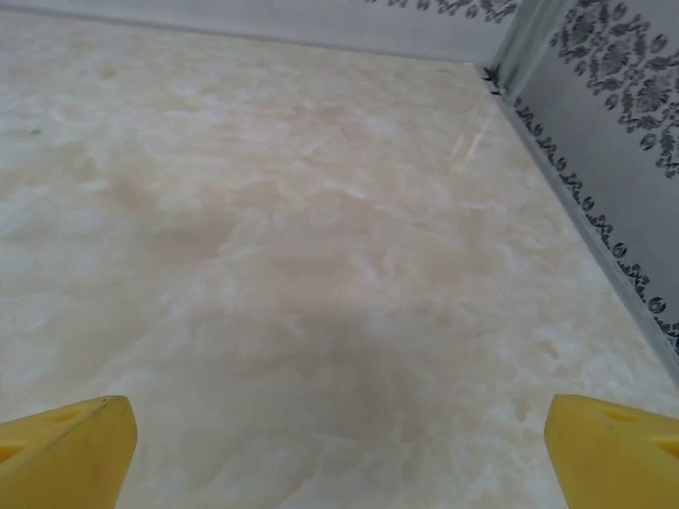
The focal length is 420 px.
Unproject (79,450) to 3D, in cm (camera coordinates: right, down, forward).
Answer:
(-4.8, 3.5, 7.5)

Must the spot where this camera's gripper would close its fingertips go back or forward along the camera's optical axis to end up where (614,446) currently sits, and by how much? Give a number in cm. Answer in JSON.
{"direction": "back", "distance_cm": 2.2}

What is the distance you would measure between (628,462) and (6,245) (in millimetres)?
286

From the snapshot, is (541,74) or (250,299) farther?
(541,74)

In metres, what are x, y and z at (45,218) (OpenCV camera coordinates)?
(-0.174, -0.024, 0.245)

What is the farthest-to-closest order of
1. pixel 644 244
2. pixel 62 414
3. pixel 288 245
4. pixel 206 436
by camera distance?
pixel 644 244, pixel 288 245, pixel 206 436, pixel 62 414

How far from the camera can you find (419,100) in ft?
1.349

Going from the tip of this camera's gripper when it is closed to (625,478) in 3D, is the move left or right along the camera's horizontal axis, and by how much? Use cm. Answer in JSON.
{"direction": "right", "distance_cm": 4.7}

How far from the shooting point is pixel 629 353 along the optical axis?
0.270m

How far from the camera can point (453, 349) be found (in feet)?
0.808

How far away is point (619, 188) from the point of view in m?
0.378

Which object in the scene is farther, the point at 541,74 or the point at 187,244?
the point at 541,74

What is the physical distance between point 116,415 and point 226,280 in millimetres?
160

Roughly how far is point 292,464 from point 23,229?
201 millimetres

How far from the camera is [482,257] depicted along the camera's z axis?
0.297 meters

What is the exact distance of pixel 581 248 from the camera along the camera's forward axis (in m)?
0.324

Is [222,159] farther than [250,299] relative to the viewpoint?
Yes

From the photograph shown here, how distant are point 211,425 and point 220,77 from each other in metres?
0.296

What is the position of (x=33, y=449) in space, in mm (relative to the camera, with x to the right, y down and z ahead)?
(-51, 31, 68)

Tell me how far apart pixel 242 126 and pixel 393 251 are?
0.523 ft

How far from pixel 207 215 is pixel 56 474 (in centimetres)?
21.4

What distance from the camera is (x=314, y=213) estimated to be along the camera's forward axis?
29.0cm

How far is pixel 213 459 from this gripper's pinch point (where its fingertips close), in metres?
0.122

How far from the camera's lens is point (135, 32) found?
383 mm

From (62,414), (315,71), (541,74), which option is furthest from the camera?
(541,74)

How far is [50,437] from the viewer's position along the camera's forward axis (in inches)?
2.82

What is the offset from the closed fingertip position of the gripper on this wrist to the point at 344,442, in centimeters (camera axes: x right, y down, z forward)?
(0.2, 5.4, 10.9)
